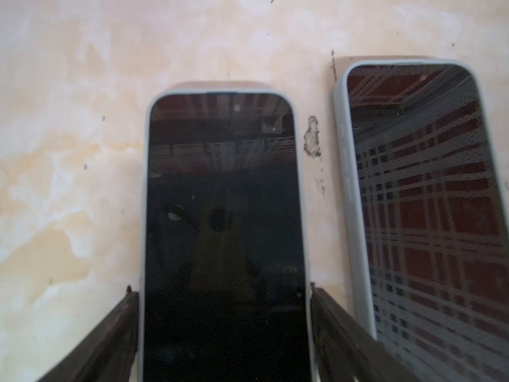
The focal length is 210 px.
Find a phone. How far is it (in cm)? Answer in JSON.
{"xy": [224, 320], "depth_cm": 9.1}
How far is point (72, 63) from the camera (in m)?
0.118
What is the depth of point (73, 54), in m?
0.118
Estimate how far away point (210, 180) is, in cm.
10.0
